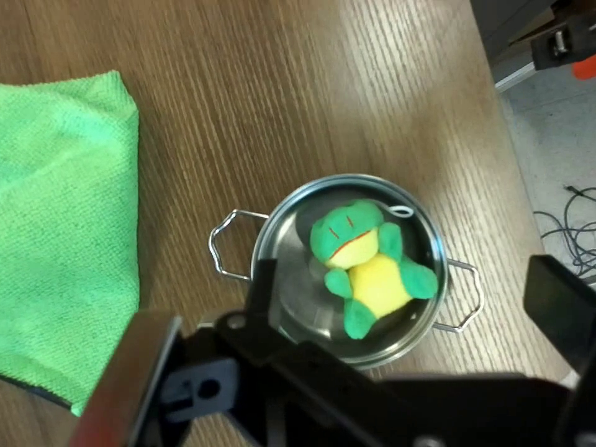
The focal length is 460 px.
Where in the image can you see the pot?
(303, 298)

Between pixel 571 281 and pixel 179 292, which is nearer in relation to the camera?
pixel 571 281

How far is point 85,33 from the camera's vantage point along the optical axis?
10.47 inches

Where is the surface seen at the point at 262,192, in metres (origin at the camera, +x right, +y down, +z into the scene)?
(-0.020, -0.018, 0.267)

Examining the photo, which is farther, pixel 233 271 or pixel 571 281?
pixel 233 271

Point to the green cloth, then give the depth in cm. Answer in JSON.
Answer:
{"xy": [42, 210], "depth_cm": 23.4}

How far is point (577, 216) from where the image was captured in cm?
115.7

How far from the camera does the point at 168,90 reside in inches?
10.51

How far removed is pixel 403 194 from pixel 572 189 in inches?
44.48

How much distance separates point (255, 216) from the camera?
256mm

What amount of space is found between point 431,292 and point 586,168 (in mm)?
1155

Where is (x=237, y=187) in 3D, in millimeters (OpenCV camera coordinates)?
(-35, -21, 267)

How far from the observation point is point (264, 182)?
26.7 cm

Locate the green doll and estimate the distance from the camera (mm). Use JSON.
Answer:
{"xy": [378, 279], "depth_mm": 234}

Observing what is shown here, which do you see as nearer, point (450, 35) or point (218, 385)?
point (218, 385)

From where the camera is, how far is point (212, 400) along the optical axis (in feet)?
0.326

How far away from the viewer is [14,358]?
25.0 cm

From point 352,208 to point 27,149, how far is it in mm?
172

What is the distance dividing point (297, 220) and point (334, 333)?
0.218 ft

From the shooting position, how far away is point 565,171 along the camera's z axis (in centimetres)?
114.9
